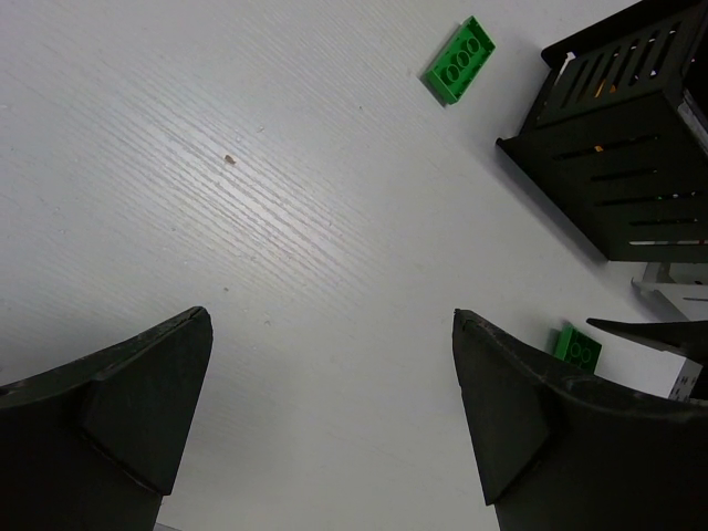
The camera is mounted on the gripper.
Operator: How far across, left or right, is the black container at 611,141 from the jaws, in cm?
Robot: Right: 18.8 centimetres
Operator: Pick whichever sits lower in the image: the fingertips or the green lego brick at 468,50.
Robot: The fingertips
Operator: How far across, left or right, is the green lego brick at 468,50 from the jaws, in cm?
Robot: Right: 9.8 centimetres
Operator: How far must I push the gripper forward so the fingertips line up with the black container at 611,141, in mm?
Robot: Approx. 177 millimetres
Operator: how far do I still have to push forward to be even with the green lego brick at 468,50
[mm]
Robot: Approx. 261 millimetres
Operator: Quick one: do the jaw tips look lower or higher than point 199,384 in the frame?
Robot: Higher
